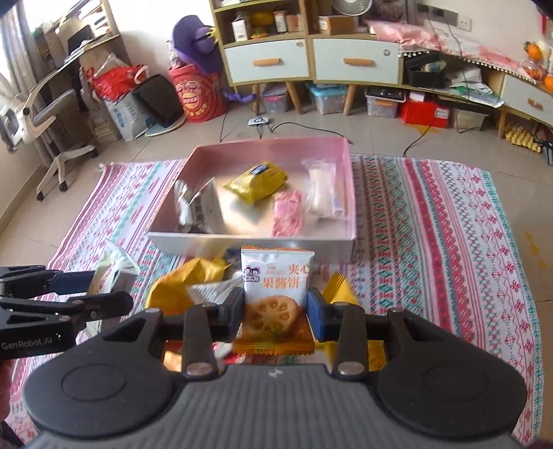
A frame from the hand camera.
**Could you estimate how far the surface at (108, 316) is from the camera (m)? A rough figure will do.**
0.14 metres

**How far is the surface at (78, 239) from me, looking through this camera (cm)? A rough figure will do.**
39 centimetres

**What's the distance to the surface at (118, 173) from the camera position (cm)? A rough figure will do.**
49 centimetres

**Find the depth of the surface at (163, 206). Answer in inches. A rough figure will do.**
13 inches

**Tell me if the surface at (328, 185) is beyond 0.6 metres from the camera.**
no

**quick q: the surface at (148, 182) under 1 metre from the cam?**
yes

